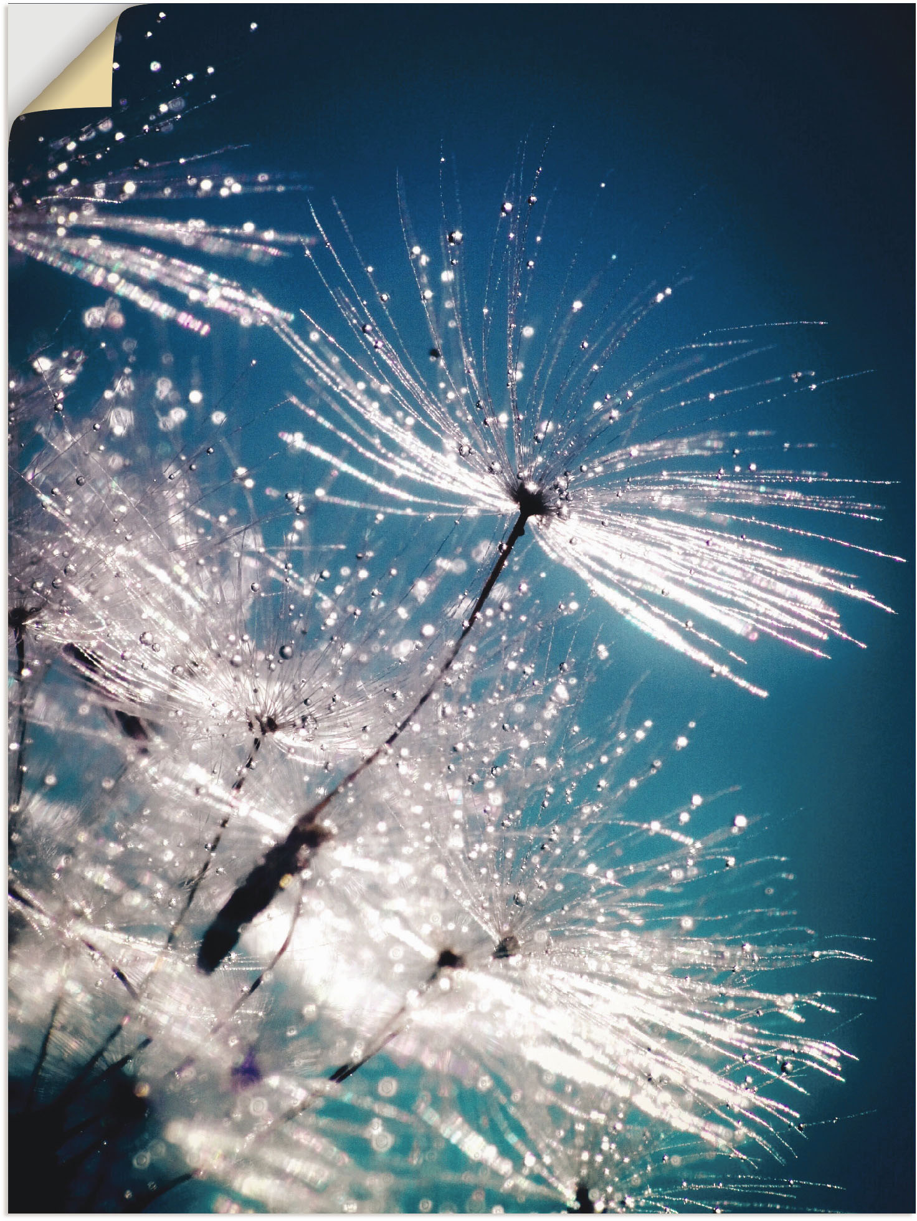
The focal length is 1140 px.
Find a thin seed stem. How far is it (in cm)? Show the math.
Pixel: (308, 827)
Endpoints: (202, 970), (527, 512)
Size in pixels = sqrt((527 - 202)^2 + (970 - 512)^2) = 562 px
True size ≈ 1.1 cm
Depth = focal length * true size / size in pixels = 1140 * 1.1 / 562 = 2.2 cm
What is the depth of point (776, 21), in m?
0.024
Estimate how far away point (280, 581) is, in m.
0.024
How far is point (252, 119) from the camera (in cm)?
2.4
